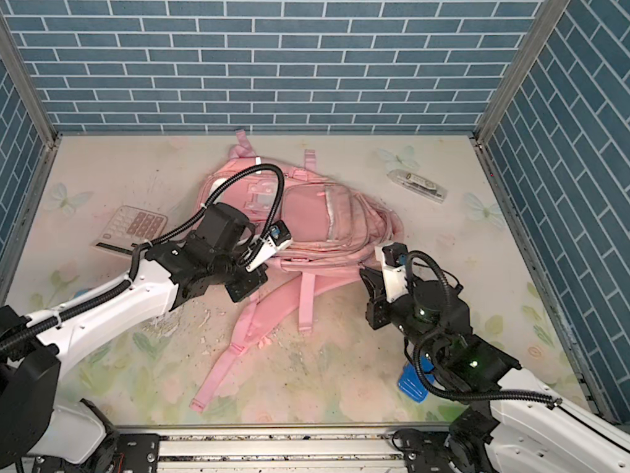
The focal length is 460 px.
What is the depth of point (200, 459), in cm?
76.5
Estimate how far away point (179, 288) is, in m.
0.60
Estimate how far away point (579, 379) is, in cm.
86.1
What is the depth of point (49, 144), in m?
1.27
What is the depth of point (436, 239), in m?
1.03
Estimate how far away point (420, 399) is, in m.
0.81
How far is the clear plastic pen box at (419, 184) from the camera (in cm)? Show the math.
Edges: (393, 171), (445, 197)
Actual size ≈ 13.6 cm
Size in the image = √((445 - 393)² + (197 - 171)²) = 58 px
Distance = focal length × actual size / size in the image = 460 × 13.6 / 58 = 107.9 cm
